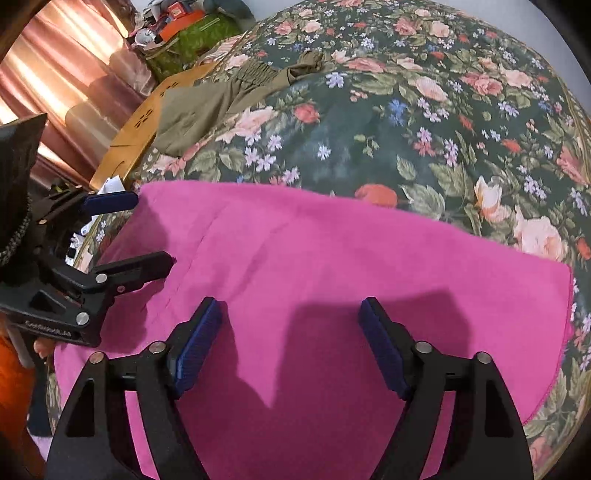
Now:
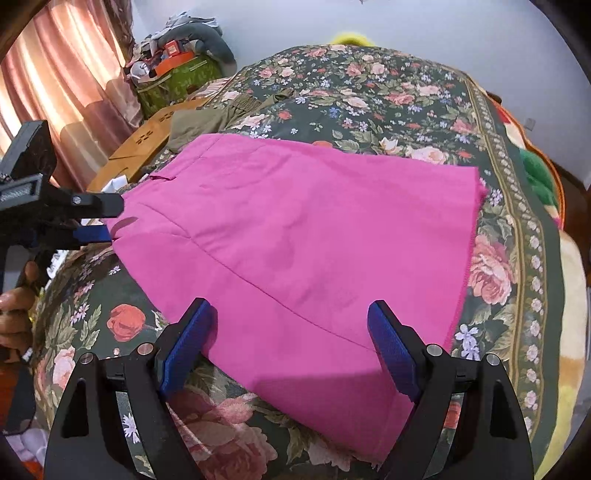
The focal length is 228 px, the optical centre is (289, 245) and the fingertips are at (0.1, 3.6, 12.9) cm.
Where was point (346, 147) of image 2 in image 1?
[422, 206]
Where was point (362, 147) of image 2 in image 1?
[450, 208]
